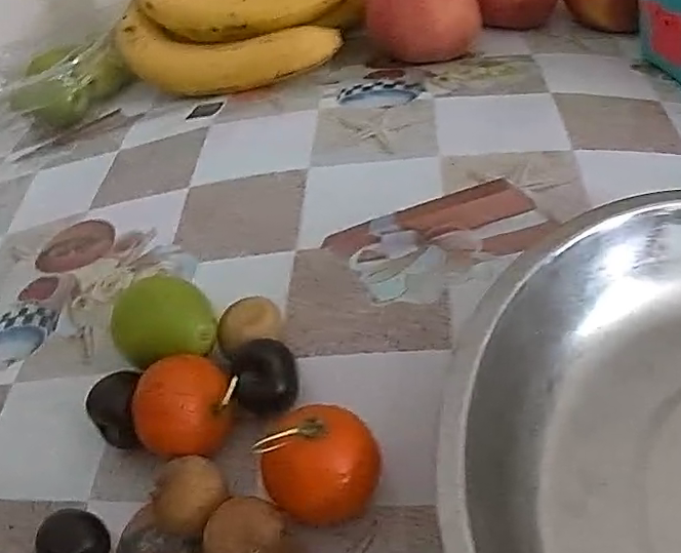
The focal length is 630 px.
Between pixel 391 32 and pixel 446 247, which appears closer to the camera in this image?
pixel 446 247

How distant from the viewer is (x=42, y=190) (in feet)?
1.271

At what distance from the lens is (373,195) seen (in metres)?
0.299

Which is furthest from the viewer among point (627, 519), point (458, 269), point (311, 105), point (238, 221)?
point (311, 105)

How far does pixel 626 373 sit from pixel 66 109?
42.1cm

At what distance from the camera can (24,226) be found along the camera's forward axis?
1.192 feet

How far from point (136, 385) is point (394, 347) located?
3.70 inches

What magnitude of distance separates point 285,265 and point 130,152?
0.173 meters

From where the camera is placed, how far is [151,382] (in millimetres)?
201

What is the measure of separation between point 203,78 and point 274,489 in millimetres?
316

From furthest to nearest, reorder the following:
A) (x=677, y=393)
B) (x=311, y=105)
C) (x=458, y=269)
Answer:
(x=311, y=105) → (x=458, y=269) → (x=677, y=393)

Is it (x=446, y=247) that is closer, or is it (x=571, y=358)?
(x=571, y=358)

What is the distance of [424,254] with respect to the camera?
0.866 feet

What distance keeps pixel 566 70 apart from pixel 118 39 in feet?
1.013

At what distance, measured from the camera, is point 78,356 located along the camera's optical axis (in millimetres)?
267

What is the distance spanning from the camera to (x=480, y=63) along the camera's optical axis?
38.5 cm

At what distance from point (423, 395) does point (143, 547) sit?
0.110 metres

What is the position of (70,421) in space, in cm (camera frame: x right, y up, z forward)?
(-11.3, -5.6, 24.0)

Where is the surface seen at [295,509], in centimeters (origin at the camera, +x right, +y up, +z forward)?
(-1.3, -6.7, 17.2)

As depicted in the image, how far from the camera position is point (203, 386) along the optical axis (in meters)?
0.201

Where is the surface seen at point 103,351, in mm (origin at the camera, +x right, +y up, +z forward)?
(-106, -30, 266)

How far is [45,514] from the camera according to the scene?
0.208 m

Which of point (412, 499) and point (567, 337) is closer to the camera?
point (412, 499)
